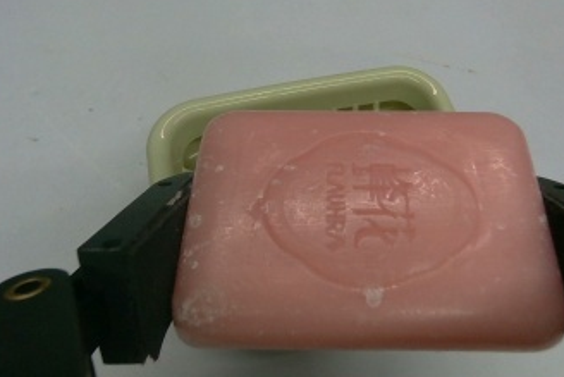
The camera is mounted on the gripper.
Prompt: How much is the width of the pink soap at (370, 229)? Use a full sentence.
Response: The pink soap at (370, 229) is roughly 4.3 cm across.

Prompt: Camera-wise, the pink soap at (370, 229) or the cream dish at (298, 100), which is closer? Use a full sentence.
Response: For the pink soap at (370, 229) versus the cream dish at (298, 100), closer to the camera is the pink soap.

Prompt: Can u tell how long the pink soap at (370, 229) is
Use a full sentence.
Response: The overall length of the pink soap at (370, 229) works out to 6.6 cm.

